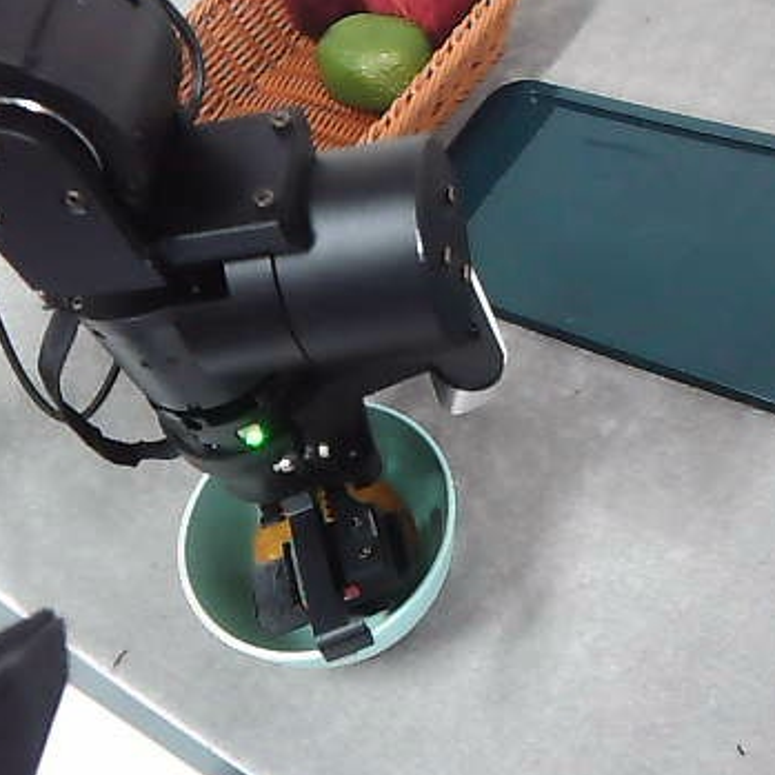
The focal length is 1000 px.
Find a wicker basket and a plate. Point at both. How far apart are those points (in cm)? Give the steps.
Wicker basket: pixel (263, 49), depth ≈ 66.4 cm
Plate: pixel (693, 247), depth ≈ 52.0 cm
Difference in the image plane ≈ 29.1 cm
Depth difference = 66.4 - 52.0 = 14.4 cm
Total distance = sqrt(difference in the image plane^2 + depth difference^2) = sqrt(29.1^2 + 14.4^2) = 32.5 cm
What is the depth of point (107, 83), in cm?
22.8
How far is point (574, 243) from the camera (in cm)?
53.8
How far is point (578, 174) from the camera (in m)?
0.57
